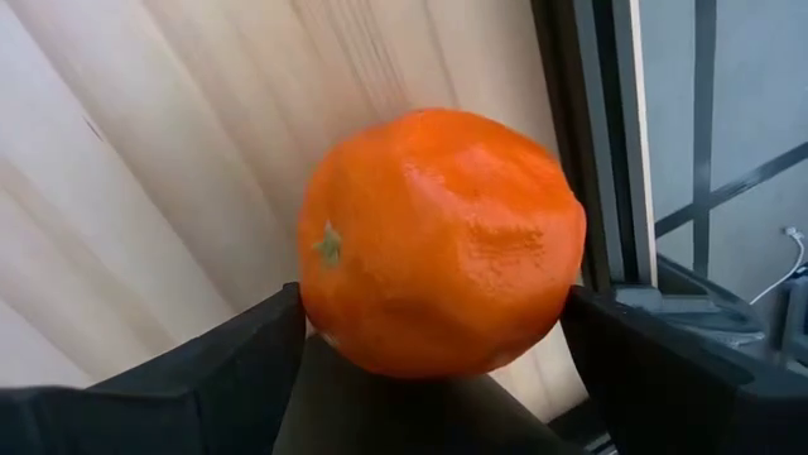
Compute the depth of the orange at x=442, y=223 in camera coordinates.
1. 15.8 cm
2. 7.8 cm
2
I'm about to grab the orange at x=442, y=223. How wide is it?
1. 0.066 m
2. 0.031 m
1
